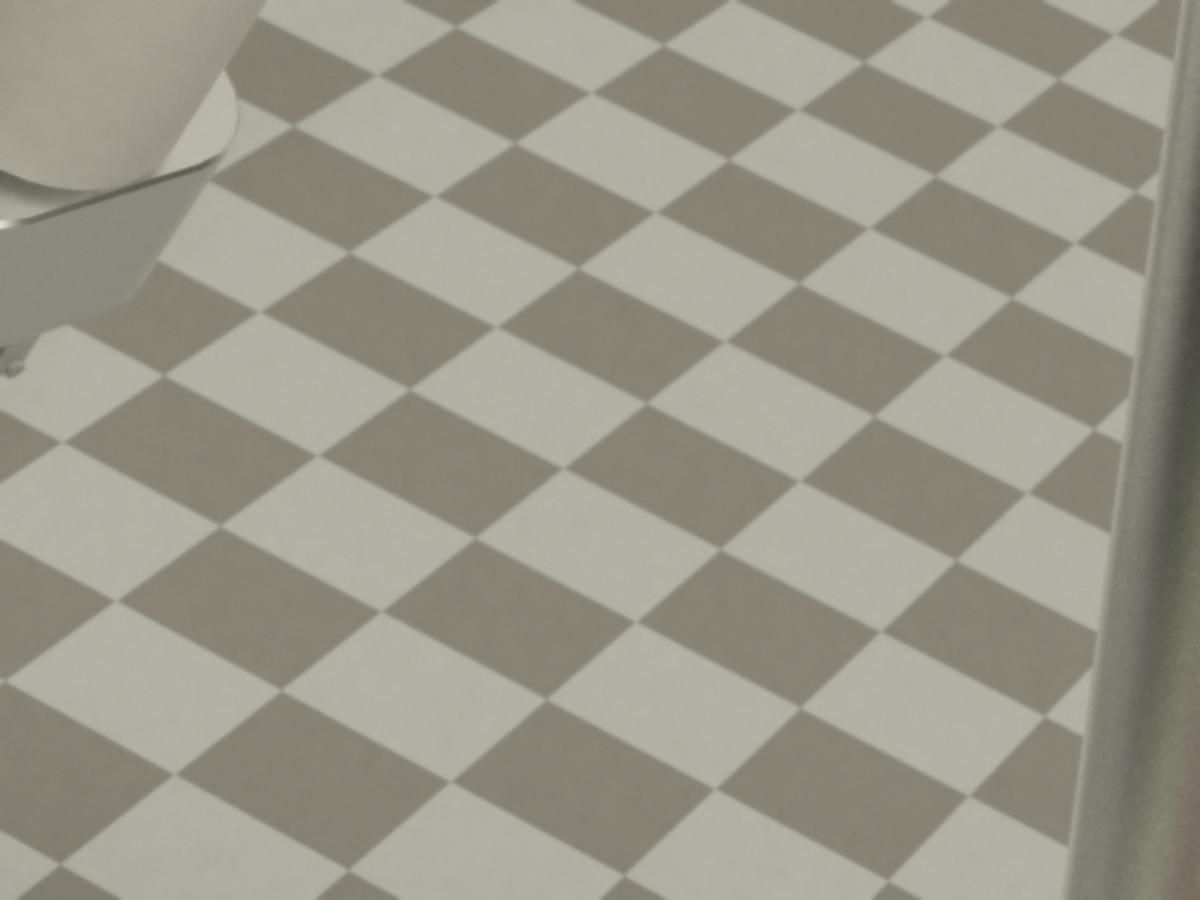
What distance is point [24, 238] from the camera at? Roughly is fine.
Answer:
0.9 m
If I'm looking through this camera, how far away is point [198, 75]? Roughly is fine.
Answer:
0.9 m
what depth is point [351, 157] at
Roughly is fine.
Answer:
1.4 m
From point [198, 75], how far is point [395, 511]? Roughly is fine.
Answer:
0.4 m
Depth reading at point [395, 511]? Roughly is fine.
Answer:
1.3 m
How far does point [351, 157] sit from point [411, 562]? Roughly is fine.
Answer:
0.2 m
camera to point [411, 562] distance pls
Roughly is fine.
Answer:
1.3 m
